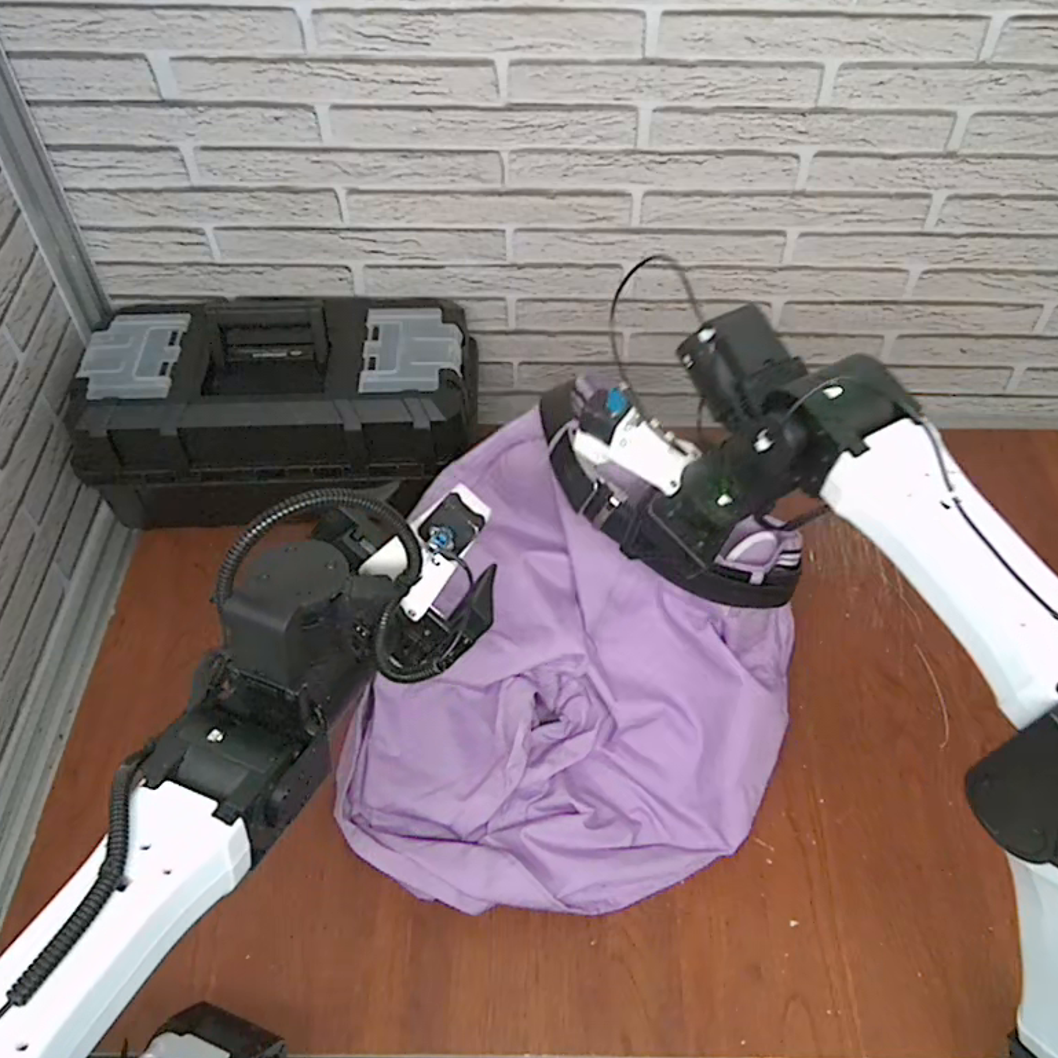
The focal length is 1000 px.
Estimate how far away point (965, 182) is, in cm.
102.6
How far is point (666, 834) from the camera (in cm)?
90.0
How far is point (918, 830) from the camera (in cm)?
91.5
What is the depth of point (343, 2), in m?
0.88
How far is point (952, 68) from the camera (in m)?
0.93
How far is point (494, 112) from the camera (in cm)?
96.4
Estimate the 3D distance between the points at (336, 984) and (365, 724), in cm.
22.0
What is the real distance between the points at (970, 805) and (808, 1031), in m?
0.33
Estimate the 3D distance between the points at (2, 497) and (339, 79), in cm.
51.9
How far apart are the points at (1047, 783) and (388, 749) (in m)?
0.58
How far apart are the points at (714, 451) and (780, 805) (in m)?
0.38
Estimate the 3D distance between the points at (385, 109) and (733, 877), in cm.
78.9
